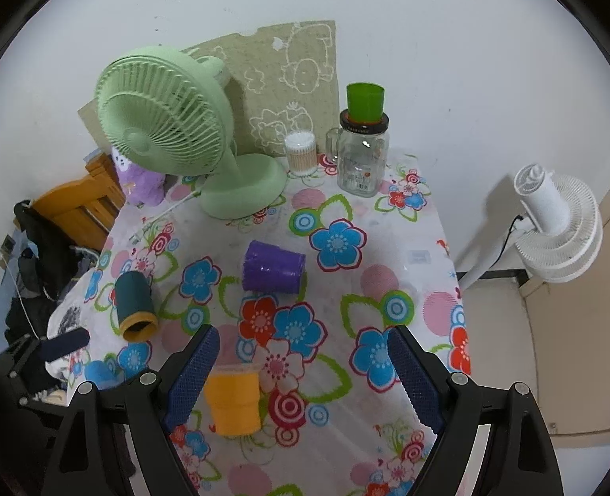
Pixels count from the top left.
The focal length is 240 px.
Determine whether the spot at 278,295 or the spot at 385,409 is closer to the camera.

The spot at 385,409.

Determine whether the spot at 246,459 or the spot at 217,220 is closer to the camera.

The spot at 246,459.

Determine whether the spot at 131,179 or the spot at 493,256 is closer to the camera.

The spot at 131,179.

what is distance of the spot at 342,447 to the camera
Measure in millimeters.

212 millimetres.

